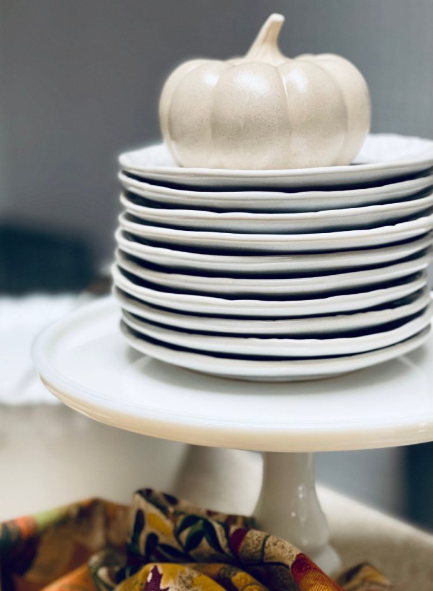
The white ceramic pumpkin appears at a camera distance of 64cm.
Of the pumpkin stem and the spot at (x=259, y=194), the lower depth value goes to the spot at (x=259, y=194).
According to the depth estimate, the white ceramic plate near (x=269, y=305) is 60cm from the camera.
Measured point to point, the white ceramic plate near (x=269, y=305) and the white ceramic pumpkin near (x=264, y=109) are 13cm apart.
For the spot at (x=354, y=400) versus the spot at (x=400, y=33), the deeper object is the spot at (x=400, y=33).
